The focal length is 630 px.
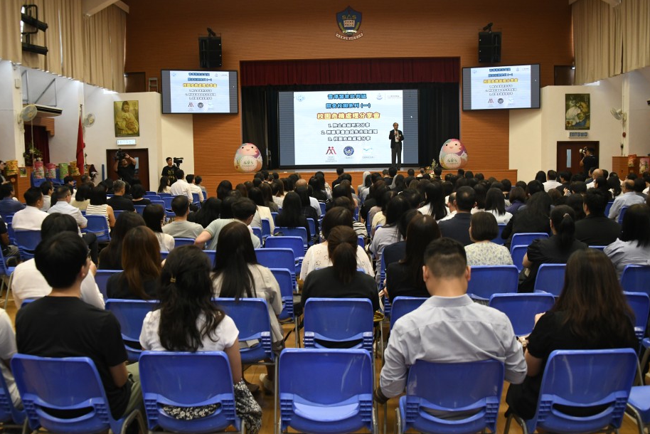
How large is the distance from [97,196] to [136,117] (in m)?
9.46

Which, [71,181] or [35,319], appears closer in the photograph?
[35,319]

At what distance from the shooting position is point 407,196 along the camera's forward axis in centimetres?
652

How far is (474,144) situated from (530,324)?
46.4 feet

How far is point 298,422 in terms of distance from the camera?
8.85ft

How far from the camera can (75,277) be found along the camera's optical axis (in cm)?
273

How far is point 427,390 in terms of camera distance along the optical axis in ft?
8.56

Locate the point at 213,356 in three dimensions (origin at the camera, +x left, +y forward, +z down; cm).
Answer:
(45, 259, 57)

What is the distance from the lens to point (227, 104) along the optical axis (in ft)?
55.9

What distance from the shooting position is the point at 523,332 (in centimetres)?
383

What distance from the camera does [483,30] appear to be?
16.8 meters

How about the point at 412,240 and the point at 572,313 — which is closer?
the point at 572,313

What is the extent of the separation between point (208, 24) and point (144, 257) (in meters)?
14.9

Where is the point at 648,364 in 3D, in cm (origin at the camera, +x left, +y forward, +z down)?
(-215, 422, 98)

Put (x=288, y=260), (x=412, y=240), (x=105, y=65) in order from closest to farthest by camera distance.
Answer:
1. (x=412, y=240)
2. (x=288, y=260)
3. (x=105, y=65)

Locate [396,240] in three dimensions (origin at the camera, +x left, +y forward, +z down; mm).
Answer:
(-609, 5393, 203)

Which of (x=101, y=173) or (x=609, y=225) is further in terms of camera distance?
(x=101, y=173)

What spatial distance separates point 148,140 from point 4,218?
8.62 metres

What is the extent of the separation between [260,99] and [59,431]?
52.8 ft

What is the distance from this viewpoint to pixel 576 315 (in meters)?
2.64

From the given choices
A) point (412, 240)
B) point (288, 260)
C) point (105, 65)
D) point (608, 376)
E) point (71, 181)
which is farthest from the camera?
point (105, 65)

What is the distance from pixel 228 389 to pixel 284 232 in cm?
397

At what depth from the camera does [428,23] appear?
17.2 metres
